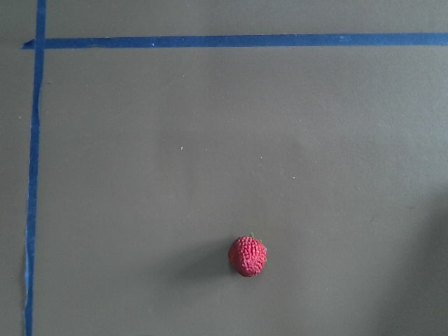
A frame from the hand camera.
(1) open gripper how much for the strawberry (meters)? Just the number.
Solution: 0.032
